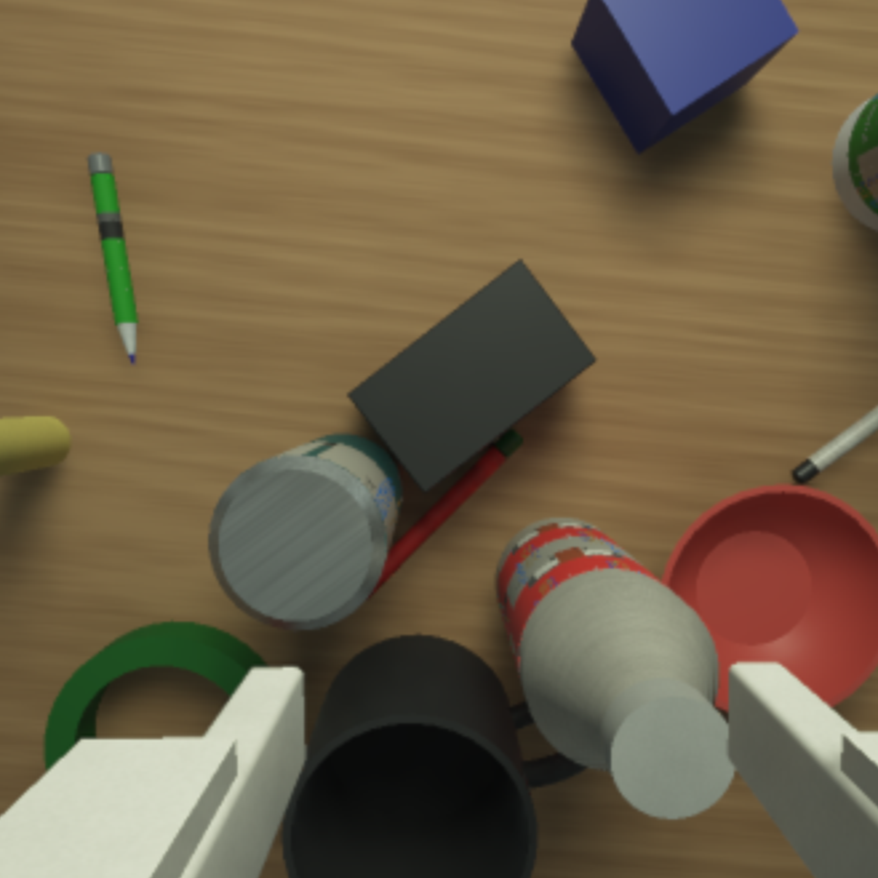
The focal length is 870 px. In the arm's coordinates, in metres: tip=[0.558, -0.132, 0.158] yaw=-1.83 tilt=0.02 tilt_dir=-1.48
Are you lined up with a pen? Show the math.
Pen: pixel (449, 503)
Going straight down, the gripper lands at: (467, 516)
Offset right in the picture ≈ -0.008 m
Offset up in the picture ≈ 0.007 m
Picture right, in the arm's axes = (cos(yaw), sin(yaw)) = (cos(-1.83), sin(-1.83)) = (-0.256, -0.967)
Picture up, in the arm's axes = (-sin(yaw), cos(yaw)) = (0.967, -0.256)
Move = offset right * picture right + offset up * picture up = -0.008 * (-0.256, -0.967) + 0.007 * (0.967, -0.256) = (0.009, 0.006) m
New position = tip + move = (0.558, -0.132) + (0.009, 0.006) = (0.567, -0.126) m
Length of the move = sqrt(0.009^2 + 0.006^2) = 0.011 m
Lined up (within 0.02 m)? 0.011 < 0.02, so yes
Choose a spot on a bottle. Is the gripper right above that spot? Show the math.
Bottle: pixel (615, 665)
Going straight down, the gripper lands at: (467, 516)
Offset right in the picture ≈ 0.033 m
Offset up in the picture ≈ -0.017 m
Picture right, in the arm's axes = (cos(yaw), sin(yaw)) = (cos(-1.83), sin(-1.83)) = (-0.256, -0.967)
Picture up, in the arm's axes = (-sin(yaw), cos(yaw)) = (0.967, -0.256)
Move = offset right * picture right + offset up * picture up = 0.033 * (-0.256, -0.967) + (-0.017) * (0.967, -0.256) = (-0.025, -0.028) m
New position = tip + move = (0.558, -0.132) + (-0.025, -0.028) = (0.533, -0.160) m
Length of the move = sqrt((-0.025)^2 + (-0.028)^2) = 0.038 m
Lined up (within 0.02 m)? 0.038 >= 0.02, so no
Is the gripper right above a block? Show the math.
Block: pixel (473, 377)
Going straight down, the gripper lands at: (467, 516)
Offset right in the picture ≈ 0.000 m
Offset up in the picture ≈ 0.061 m
Picture right, in the arm's axes = (cos(yaw), sin(yaw)) = (cos(-1.83), sin(-1.83)) = (-0.256, -0.967)
Picture up, in the arm's axes = (-sin(yaw), cos(yaw)) = (0.967, -0.256)
Move = offset right * picture right + offset up * picture up = 0.000 * (-0.256, -0.967) + 0.061 * (0.967, -0.256) = (0.059, -0.016) m
New position = tip + move = (0.558, -0.132) + (0.059, -0.016) = (0.617, -0.148) m
Length of the move = sqrt(0.059^2 + (-0.016)^2) = 0.061 m
Lined up (within 0.02 m)? 0.061 >= 0.02, so no
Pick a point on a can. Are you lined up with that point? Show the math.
Can: pixel (308, 532)
Going straight down, the gripper lands at: (467, 516)
Offset right in the picture ≈ -0.052 m
Offset up in the picture ≈ 0.016 m
Picture right, in the arm's axes = (cos(yaw), sin(yaw)) = (cos(-1.83), sin(-1.83)) = (-0.256, -0.967)
Picture up, in the arm's axes = (-sin(yaw), cos(yaw)) = (0.967, -0.256)
Move = offset right * picture right + offset up * picture up = -0.052 * (-0.256, -0.967) + 0.016 * (0.967, -0.256) = (0.029, 0.046) m
New position = tip + move = (0.558, -0.132) + (0.029, 0.046) = (0.587, -0.086) m
Length of the move = sqrt(0.029^2 + 0.046^2) = 0.054 m
Lined up (within 0.02 m)? 0.054 >= 0.02, so no
